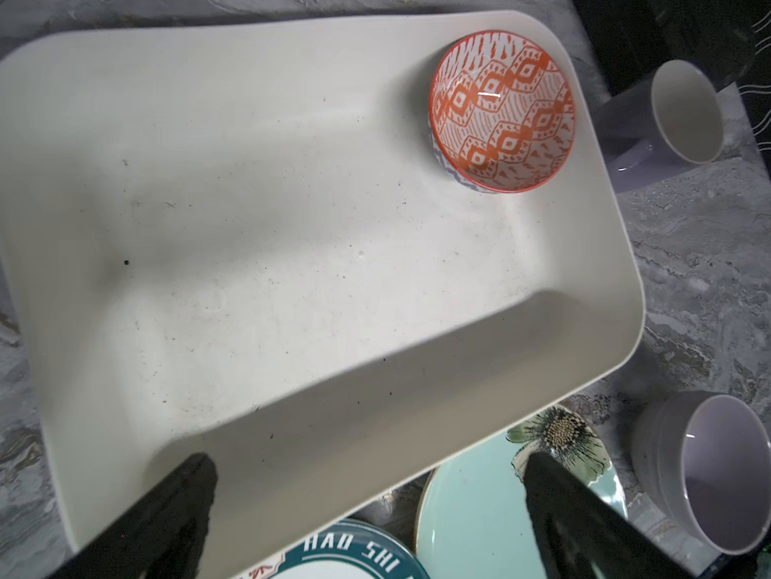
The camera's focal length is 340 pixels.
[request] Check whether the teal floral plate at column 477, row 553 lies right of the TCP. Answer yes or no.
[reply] yes
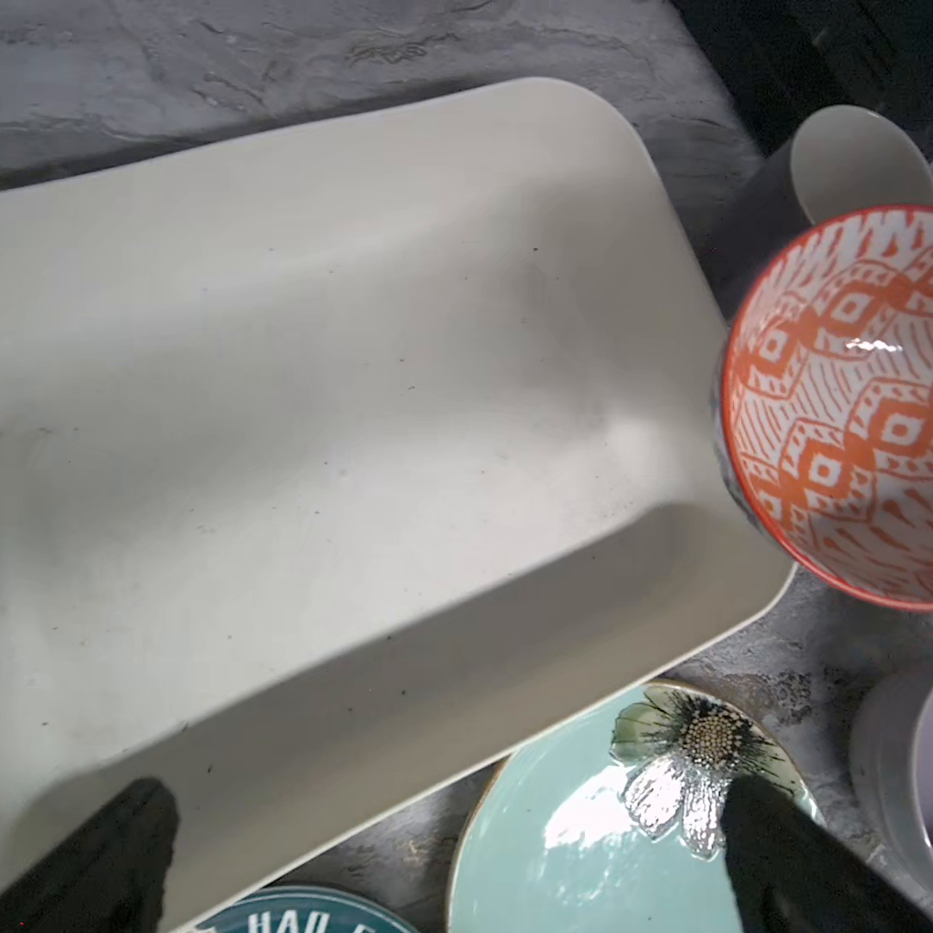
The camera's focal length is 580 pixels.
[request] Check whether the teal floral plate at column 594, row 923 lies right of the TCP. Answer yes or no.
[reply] yes
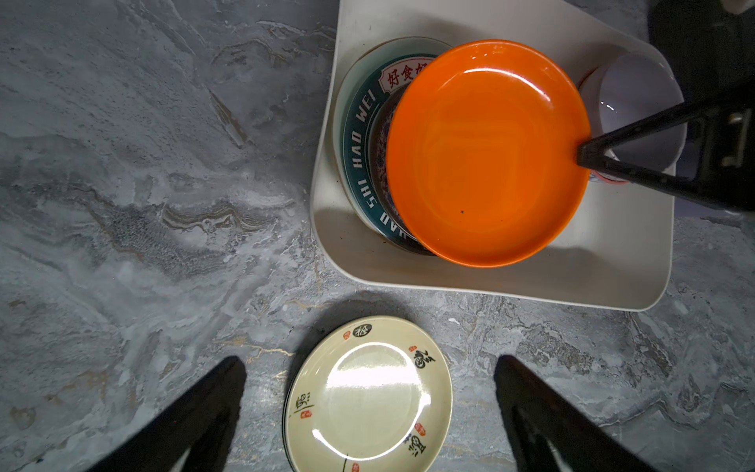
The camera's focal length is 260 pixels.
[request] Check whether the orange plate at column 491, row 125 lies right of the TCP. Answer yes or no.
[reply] yes
